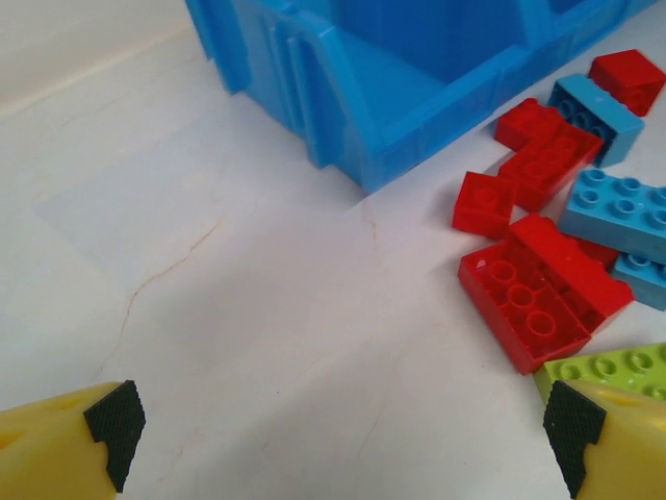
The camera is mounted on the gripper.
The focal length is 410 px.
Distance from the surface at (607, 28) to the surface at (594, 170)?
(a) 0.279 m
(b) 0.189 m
(b) 0.189 m
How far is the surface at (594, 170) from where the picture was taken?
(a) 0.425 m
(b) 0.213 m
(b) 0.213 m
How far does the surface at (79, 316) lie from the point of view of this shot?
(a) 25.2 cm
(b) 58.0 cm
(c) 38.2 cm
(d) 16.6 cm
(a) 25.2 cm
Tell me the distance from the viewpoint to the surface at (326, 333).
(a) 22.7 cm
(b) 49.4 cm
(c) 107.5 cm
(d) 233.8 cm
(a) 22.7 cm
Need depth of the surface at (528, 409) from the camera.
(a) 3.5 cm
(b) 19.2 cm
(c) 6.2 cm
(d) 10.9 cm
(b) 19.2 cm
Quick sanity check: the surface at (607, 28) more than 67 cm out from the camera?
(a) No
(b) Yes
(a) No
